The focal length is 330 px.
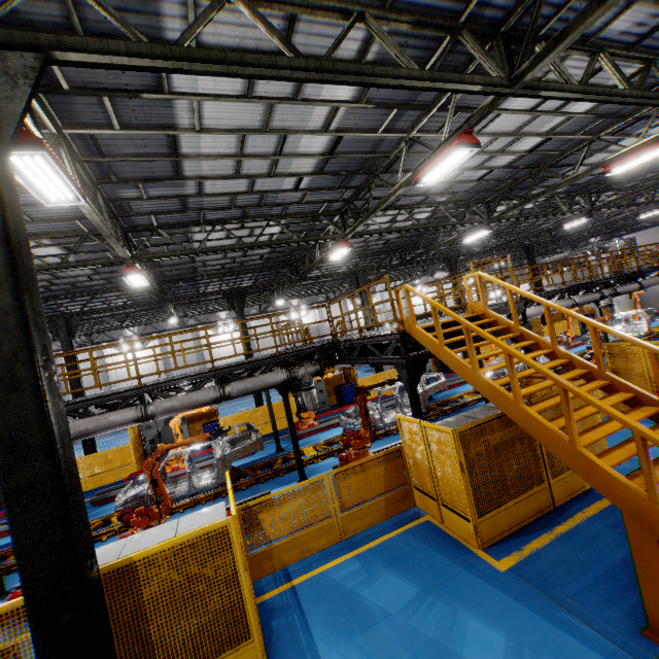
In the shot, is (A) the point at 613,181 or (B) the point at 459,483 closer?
(B) the point at 459,483

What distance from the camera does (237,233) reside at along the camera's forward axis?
1309 cm

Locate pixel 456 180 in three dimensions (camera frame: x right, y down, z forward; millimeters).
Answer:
(4894, -5726, 12680)

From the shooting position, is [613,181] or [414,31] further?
[613,181]

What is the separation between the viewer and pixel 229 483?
19.4 ft

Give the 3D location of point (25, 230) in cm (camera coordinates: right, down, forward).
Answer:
(-313, -102, 338)

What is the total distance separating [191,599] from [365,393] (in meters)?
6.87

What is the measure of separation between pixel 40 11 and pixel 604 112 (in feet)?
44.1

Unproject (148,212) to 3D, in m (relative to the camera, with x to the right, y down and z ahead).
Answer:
(-5.36, -3.46, 9.77)

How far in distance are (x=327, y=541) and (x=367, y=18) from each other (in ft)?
31.3

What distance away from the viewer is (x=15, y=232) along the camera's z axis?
3188 millimetres

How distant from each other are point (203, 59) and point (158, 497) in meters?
8.94

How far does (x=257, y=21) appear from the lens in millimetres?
4344

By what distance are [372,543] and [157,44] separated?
29.1 ft

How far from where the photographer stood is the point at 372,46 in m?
5.71

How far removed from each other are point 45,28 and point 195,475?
12.2m

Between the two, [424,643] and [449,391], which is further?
[449,391]

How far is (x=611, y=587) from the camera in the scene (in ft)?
15.7

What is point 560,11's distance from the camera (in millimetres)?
5781

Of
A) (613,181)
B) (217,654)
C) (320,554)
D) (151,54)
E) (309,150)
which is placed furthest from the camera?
(613,181)

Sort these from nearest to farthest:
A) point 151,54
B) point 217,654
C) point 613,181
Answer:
1. point 151,54
2. point 217,654
3. point 613,181

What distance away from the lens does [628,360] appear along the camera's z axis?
10.2 metres

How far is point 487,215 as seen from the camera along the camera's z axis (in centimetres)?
1560
